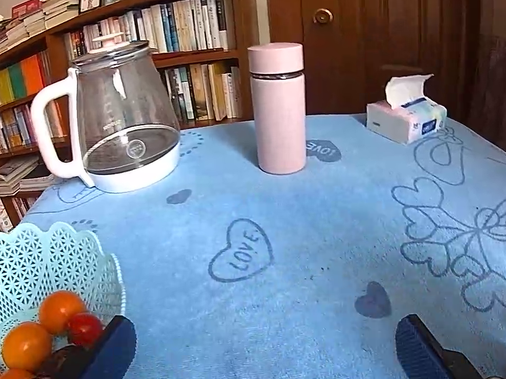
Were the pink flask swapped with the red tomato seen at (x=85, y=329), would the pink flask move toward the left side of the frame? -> yes
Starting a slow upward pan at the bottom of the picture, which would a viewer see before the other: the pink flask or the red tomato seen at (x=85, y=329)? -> the red tomato
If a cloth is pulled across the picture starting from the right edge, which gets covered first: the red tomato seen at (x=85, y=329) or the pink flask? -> the pink flask
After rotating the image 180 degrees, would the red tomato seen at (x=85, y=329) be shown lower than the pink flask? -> no
